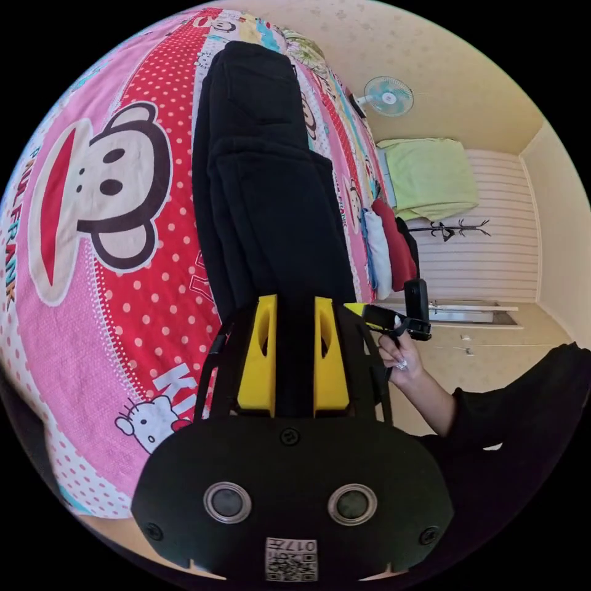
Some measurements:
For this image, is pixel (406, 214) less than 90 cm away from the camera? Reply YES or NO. NO
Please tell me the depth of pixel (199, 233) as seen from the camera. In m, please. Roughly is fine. Close to 0.14 m.
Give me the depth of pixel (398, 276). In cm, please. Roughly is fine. Somewhere near 58 cm.
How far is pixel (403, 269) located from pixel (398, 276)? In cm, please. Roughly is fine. approx 4 cm
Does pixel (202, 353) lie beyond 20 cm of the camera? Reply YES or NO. NO
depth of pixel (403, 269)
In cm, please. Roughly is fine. The camera is 57 cm from pixel (403, 269).
